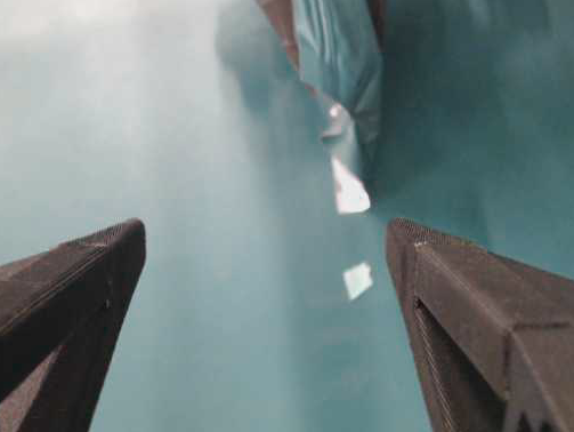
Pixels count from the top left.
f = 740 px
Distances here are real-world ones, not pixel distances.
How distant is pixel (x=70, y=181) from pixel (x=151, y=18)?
About 10.0 centimetres.

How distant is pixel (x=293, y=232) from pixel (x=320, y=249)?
About 1.5 centimetres.

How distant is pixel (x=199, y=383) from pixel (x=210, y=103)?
About 14.1 centimetres.

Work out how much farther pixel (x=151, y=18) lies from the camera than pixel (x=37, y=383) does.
About 28.2 centimetres.

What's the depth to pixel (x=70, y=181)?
About 38.7 centimetres.

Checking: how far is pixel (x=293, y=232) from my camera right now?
About 35.6 centimetres.

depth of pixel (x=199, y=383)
About 34.6 centimetres.

